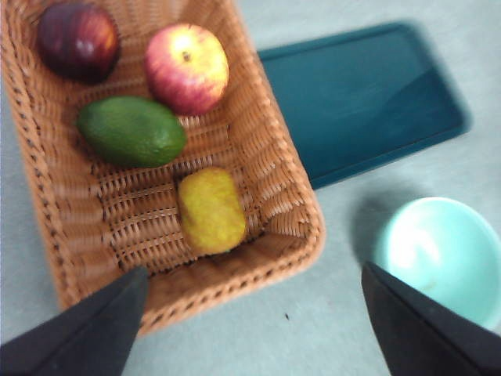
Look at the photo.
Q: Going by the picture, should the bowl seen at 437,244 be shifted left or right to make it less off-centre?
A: Left
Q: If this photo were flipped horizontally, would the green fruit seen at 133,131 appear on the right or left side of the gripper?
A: Right
